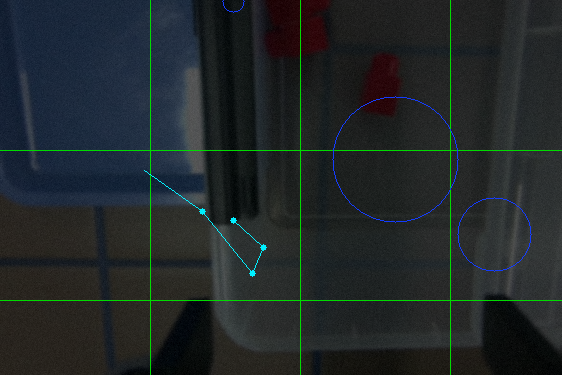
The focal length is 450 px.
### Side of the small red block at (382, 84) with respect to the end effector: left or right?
right

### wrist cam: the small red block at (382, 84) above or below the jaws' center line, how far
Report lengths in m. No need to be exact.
up by 0.08

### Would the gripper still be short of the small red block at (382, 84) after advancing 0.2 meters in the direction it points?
yes

